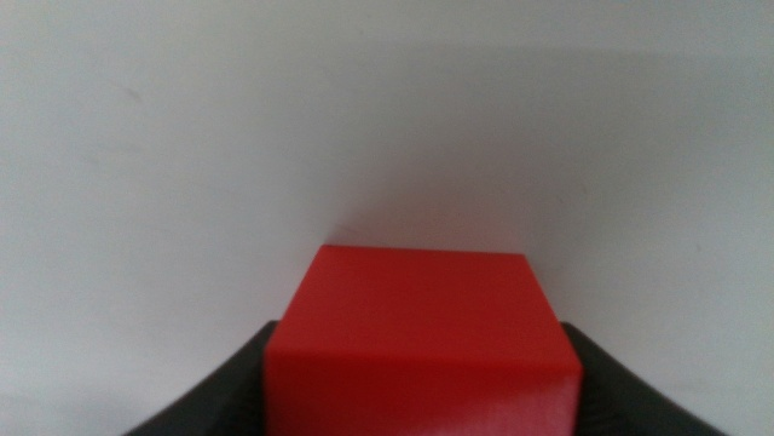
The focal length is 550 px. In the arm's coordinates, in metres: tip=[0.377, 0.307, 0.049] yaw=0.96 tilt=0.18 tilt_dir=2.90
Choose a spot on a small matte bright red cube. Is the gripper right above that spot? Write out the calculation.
Small matte bright red cube: at (420, 349)
Spot straight below the gripper: (412, 368)
Error right in the image ≈ 0.002 m
Error up in the image ≈ 0.017 m
Image right, in the arm's axes = (cos(yaw), sin(yaw)) = (cos(0.96), sin(0.96)) = (0.574, 0.819)
Image up, in the arm's axes = (-sin(yaw), cos(yaw)) = (-0.819, 0.574)
Move = error right × image right + error up × image up = 0.002 × (0.574, 0.819) + 0.017 × (-0.819, 0.574) = (-0.013, 0.011) m
New position = tip + move = (0.377, 0.307) + (-0.013, 0.011) = (0.364, 0.318) m
Distance to move = √((-0.013)² + 0.011²) = 0.017 m
Lined up (within 0.02 m)? 0.017 < 0.02, so yes
